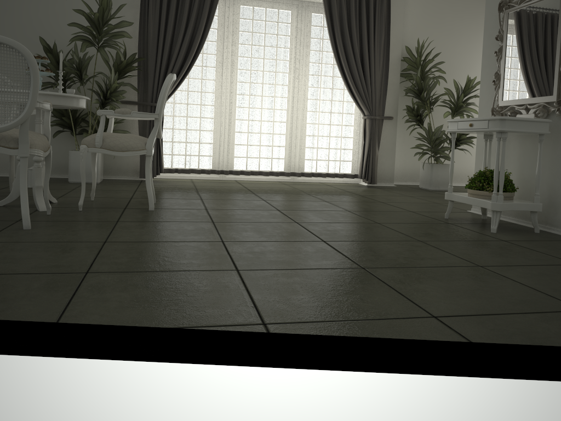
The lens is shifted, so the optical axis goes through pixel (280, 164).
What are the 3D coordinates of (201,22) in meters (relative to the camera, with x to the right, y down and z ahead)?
(-0.96, -1.72, 5.86)

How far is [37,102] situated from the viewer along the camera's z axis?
2.73 metres

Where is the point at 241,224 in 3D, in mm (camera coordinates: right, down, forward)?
(-262, 399, 3231)

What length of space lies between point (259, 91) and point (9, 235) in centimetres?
413

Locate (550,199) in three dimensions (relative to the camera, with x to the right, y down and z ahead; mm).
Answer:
(1970, 252, 3531)

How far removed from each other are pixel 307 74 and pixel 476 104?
9.27 feet

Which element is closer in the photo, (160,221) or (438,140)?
(160,221)

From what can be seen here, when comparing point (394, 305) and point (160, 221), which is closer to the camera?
point (394, 305)

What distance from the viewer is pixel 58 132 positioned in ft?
18.3

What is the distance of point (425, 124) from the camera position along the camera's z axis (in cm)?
724

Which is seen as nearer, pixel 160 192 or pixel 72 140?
pixel 160 192

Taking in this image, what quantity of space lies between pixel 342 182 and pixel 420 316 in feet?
17.5

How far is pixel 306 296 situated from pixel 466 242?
62.3 inches

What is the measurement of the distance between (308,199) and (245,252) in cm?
244

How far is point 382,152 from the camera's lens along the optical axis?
6789mm

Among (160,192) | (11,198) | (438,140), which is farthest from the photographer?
(438,140)

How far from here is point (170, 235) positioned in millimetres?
2772

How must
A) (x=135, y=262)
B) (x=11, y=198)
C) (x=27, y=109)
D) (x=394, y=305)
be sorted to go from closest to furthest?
(x=394, y=305) < (x=135, y=262) < (x=27, y=109) < (x=11, y=198)

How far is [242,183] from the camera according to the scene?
6214 mm

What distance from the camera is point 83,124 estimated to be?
5887 millimetres

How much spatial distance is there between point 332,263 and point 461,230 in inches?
58.6

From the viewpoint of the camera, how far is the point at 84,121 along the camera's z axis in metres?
5.54

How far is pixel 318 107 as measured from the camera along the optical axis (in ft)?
21.4
